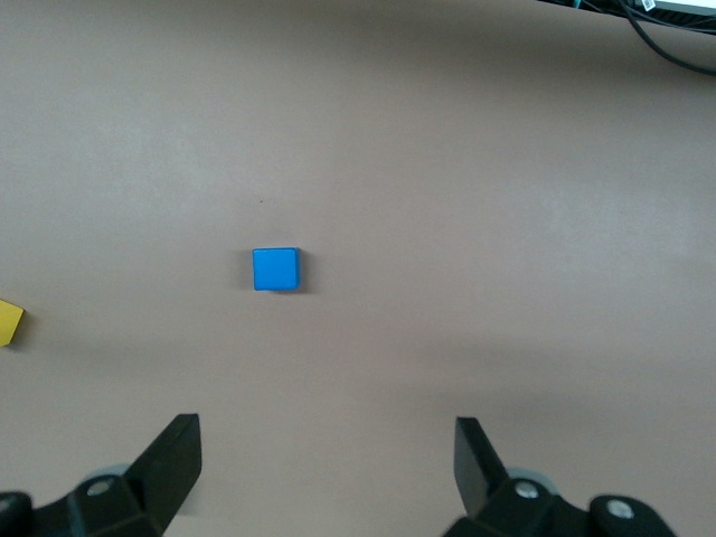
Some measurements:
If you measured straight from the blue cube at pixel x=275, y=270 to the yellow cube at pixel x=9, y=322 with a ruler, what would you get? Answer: 344 mm
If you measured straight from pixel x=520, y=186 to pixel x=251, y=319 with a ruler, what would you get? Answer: 391 mm
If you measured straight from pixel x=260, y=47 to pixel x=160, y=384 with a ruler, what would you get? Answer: 449 mm
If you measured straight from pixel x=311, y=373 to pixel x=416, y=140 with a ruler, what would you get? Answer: 331 mm
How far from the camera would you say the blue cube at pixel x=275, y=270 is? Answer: 507 mm
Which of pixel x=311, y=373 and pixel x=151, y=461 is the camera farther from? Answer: pixel x=311, y=373
